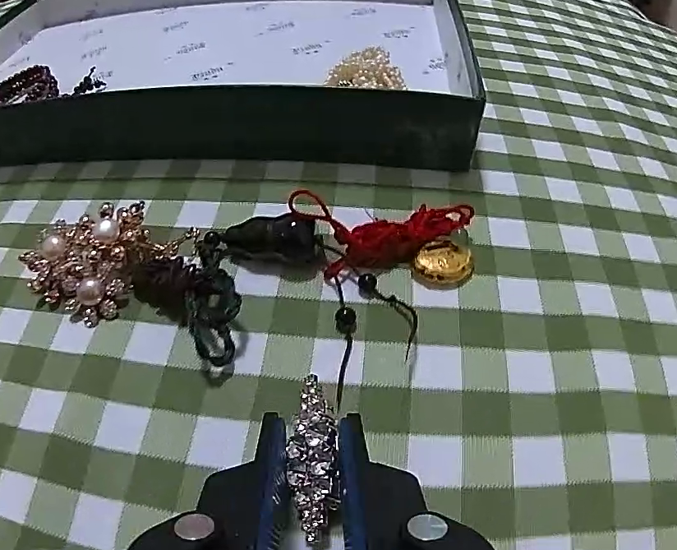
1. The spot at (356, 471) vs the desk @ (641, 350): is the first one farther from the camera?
No.
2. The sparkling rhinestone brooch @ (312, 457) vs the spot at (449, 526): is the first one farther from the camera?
Yes.
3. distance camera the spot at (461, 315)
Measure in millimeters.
~155 mm.
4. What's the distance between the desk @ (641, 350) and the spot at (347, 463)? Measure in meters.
~0.112 m.
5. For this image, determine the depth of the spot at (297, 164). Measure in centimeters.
~20.3 cm.
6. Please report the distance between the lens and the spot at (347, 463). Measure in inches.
~3.8 in.
